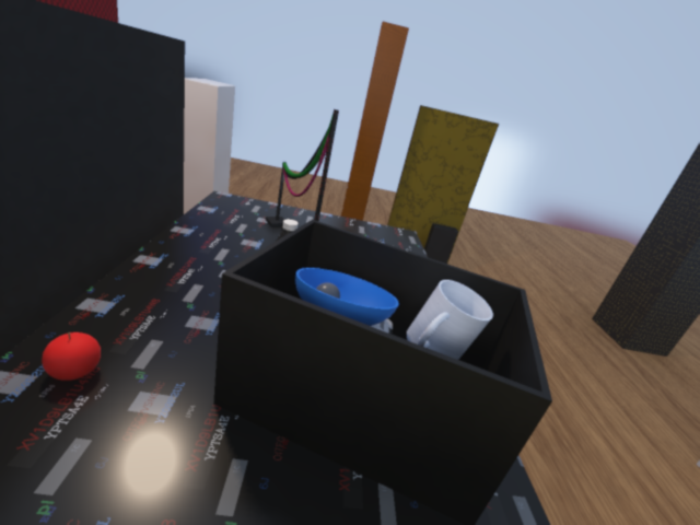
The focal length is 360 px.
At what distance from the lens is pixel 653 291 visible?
2.276 metres

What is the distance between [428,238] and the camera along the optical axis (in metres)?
2.646

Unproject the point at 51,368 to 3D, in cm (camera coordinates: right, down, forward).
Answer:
(-39.6, 14.0, 48.0)

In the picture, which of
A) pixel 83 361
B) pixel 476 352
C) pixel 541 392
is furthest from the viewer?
pixel 476 352

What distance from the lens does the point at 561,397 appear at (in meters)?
1.836

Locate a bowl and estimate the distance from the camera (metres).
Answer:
(349,293), 0.595 metres

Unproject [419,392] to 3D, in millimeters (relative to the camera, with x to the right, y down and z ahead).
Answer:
(77, 143, 399)

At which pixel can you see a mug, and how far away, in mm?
(453, 318), 481 mm

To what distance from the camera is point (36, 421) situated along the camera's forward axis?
450 millimetres

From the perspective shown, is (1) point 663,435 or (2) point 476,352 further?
(1) point 663,435

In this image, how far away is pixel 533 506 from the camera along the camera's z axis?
0.488 m

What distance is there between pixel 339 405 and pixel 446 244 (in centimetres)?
230.7

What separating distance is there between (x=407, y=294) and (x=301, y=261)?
7.86 inches

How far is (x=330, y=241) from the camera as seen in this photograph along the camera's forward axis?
65.4 centimetres

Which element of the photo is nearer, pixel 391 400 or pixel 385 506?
pixel 391 400

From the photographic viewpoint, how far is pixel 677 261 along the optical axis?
7.086 feet

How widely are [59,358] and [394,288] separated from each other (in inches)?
19.72

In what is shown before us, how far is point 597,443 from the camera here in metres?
1.607

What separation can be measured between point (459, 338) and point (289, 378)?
9.18 inches
